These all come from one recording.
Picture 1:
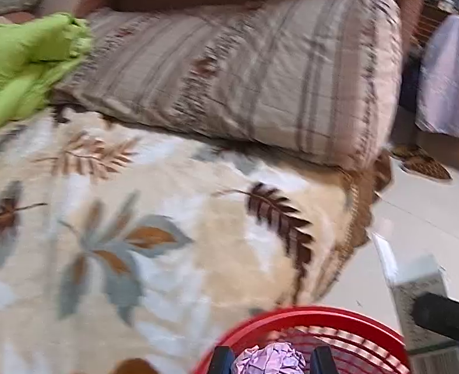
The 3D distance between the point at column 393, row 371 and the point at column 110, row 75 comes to 0.62 m.
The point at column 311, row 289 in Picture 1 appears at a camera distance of 0.42 m.
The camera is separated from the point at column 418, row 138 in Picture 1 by 1.67 m.
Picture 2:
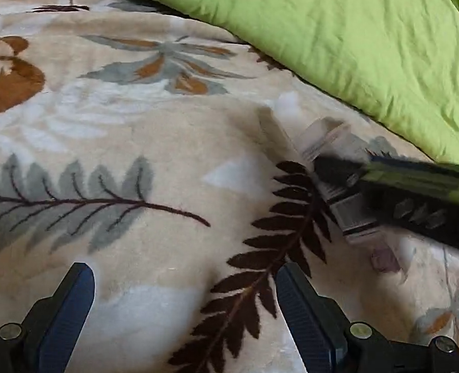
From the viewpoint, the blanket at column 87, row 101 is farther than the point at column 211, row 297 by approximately 0.06 m.
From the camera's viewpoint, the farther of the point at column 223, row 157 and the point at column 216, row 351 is the point at column 223, row 157.
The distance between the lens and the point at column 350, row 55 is 0.36 m.
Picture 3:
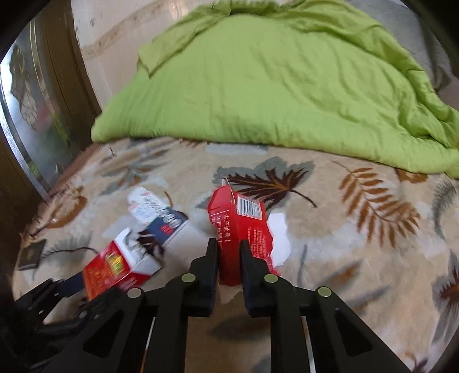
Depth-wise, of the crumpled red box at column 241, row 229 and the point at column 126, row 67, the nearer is the crumpled red box at column 241, row 229.
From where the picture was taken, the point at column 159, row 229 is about 0.16 m away.
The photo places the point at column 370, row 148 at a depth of 0.22 m.
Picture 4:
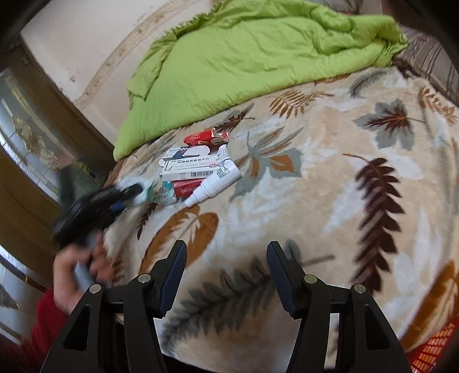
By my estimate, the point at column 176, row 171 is 0.29 m from the camera.
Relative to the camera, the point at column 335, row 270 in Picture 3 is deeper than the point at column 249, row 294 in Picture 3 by 0.07 m.
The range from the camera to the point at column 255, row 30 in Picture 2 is 0.35 m.
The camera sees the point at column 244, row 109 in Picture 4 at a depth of 0.43 m.
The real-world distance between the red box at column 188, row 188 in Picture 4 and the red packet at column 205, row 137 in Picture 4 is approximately 0.11 m.
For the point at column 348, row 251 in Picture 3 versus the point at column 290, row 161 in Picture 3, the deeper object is the point at column 290, row 161 in Picture 3.
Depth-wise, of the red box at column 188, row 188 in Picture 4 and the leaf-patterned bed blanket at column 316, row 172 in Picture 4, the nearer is the leaf-patterned bed blanket.
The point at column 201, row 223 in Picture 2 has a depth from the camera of 0.16 m.
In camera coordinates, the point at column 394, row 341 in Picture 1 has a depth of 0.26 m.
